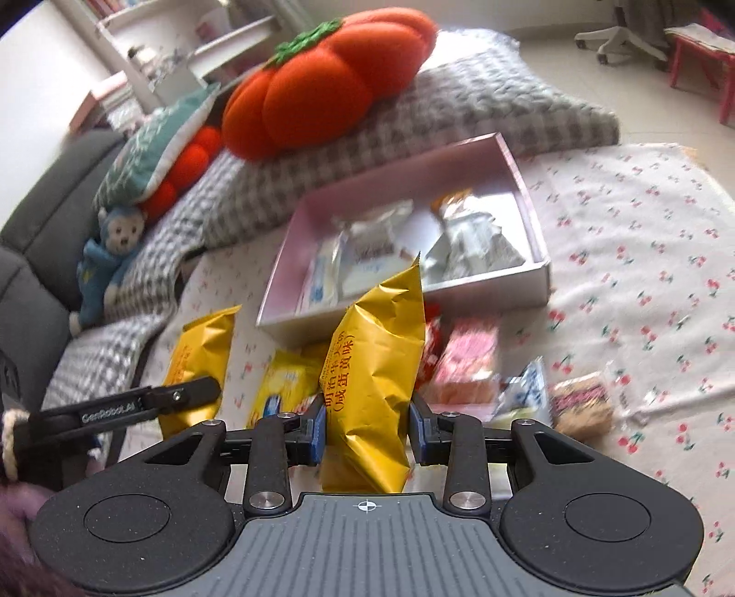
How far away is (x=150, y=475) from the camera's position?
0.186 ft

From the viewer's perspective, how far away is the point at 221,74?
1.39 metres

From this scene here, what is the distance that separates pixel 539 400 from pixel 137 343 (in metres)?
0.53

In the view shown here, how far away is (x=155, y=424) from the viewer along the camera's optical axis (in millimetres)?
384

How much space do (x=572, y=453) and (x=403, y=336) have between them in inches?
2.97

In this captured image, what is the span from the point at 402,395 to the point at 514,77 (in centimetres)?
44.7

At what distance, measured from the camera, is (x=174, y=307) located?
0.50 m

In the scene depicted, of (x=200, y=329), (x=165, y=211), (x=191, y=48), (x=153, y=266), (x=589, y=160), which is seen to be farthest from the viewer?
(x=191, y=48)

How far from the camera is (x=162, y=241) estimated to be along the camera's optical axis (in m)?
0.56

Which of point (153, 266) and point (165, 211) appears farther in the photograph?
point (165, 211)

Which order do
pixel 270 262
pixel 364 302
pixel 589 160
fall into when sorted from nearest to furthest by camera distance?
pixel 364 302 → pixel 589 160 → pixel 270 262

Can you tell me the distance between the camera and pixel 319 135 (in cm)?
38.8

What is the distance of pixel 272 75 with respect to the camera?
0.39 meters

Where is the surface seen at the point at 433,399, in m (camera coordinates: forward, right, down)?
(0.196, 0.039, 0.049)

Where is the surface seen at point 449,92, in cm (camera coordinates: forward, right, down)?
(36.3, 10.4, -28.8)

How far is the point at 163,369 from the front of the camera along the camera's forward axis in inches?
17.35

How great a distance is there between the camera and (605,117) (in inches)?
11.25

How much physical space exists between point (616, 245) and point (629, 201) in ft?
0.21

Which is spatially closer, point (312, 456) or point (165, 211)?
point (312, 456)

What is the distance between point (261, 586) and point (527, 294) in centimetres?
24.3

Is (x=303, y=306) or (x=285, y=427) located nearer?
(x=285, y=427)

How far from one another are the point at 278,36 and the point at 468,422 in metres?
2.25

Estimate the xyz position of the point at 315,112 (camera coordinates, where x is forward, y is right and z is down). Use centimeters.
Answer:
(35.6, -6.3, -24.5)
